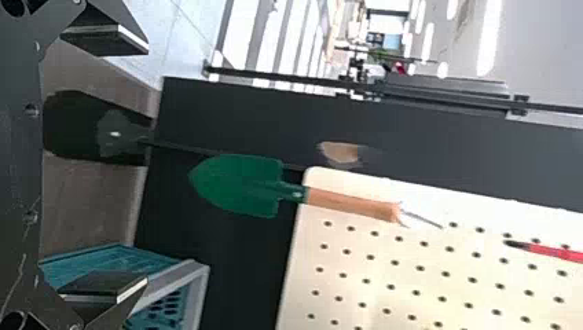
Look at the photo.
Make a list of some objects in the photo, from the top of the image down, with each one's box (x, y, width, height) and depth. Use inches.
white pegboard: [278, 168, 305, 162], 14.5 in
red pen: [505, 241, 78, 23], 10.2 in
teal plastic basket: [40, 245, 148, 85], 16.3 in

